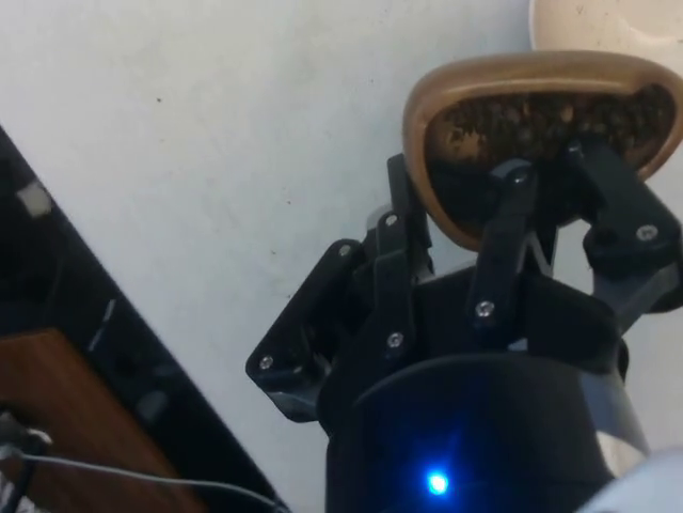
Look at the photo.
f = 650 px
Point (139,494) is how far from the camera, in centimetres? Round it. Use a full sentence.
By my estimate, point (139,494) is 94 centimeters from the camera.

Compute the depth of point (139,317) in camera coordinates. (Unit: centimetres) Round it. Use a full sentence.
In this image, the depth of point (139,317) is roughly 64 centimeters.

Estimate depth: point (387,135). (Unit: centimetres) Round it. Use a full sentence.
Point (387,135) is at a depth of 42 centimeters.

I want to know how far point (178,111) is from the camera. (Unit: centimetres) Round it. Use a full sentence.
The depth of point (178,111) is 46 centimeters.

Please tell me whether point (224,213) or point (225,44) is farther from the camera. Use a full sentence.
Between point (224,213) and point (225,44), the one lying at greater depth is point (224,213).

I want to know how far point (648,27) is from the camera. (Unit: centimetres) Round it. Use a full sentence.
Point (648,27) has a depth from the camera of 32 centimeters.

